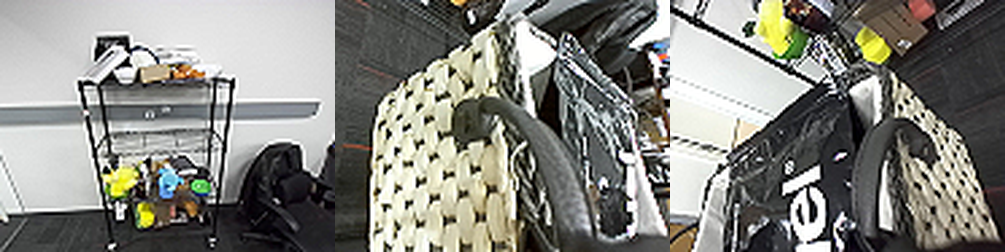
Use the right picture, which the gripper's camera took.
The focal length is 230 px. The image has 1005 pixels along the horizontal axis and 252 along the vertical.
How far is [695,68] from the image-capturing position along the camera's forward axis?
155.2 centimetres

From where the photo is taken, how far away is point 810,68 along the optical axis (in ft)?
5.59

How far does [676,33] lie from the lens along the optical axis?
1.29m

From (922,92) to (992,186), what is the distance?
52.9cm

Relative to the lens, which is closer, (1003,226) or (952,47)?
(1003,226)

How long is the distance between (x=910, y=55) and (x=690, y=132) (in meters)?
2.63

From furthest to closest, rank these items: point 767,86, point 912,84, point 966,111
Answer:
point 767,86, point 912,84, point 966,111

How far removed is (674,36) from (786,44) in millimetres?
839

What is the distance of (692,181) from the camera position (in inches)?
104.29

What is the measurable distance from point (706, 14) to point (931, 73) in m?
1.21

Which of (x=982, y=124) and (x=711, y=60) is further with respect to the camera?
(x=711, y=60)

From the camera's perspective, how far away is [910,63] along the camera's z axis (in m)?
1.30

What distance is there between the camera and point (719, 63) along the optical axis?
153.8 cm

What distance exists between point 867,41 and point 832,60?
8.83 inches

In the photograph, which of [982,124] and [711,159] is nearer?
[982,124]

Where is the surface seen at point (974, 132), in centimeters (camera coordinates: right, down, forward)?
(54.0, 2.7, 94.8)

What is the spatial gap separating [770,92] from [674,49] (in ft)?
2.24

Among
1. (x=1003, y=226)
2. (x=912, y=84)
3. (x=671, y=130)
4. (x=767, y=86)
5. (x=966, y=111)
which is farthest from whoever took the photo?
(x=671, y=130)

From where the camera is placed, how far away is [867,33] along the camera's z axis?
1164 millimetres

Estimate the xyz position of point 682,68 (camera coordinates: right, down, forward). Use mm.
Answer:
(-1057, -392, 1540)

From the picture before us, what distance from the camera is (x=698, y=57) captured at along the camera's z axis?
1.48m

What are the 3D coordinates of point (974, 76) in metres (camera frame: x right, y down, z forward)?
(0.580, -0.211, 1.021)

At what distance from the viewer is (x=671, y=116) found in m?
2.52
